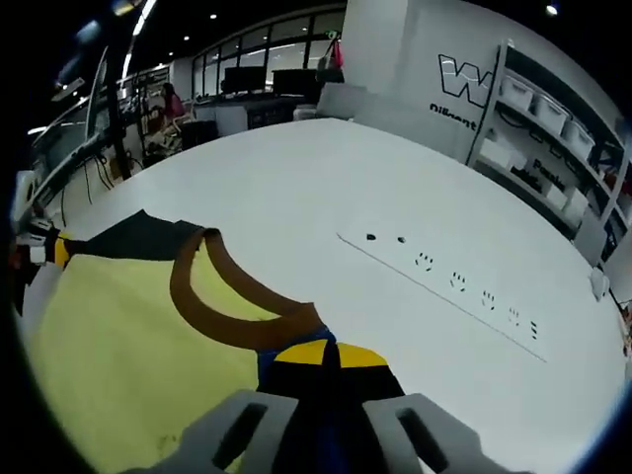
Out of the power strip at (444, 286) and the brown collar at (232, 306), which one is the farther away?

power strip

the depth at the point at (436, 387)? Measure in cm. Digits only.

10.7

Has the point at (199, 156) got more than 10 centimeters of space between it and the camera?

yes

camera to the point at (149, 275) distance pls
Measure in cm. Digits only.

13.8

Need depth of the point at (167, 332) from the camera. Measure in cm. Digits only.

10.8

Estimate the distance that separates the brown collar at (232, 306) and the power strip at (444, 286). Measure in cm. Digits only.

18.5

